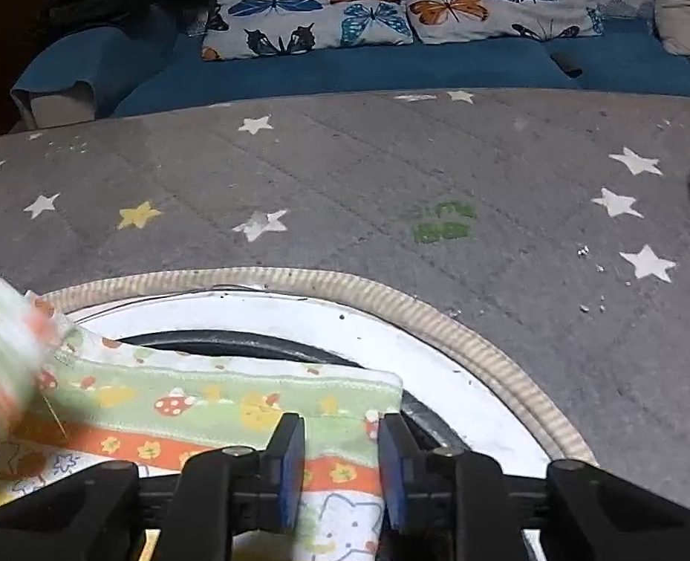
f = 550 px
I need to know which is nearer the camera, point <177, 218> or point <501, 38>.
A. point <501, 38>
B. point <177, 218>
B
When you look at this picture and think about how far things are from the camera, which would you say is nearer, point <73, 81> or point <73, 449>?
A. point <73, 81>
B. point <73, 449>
B
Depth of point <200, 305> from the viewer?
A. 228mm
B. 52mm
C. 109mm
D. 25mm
A
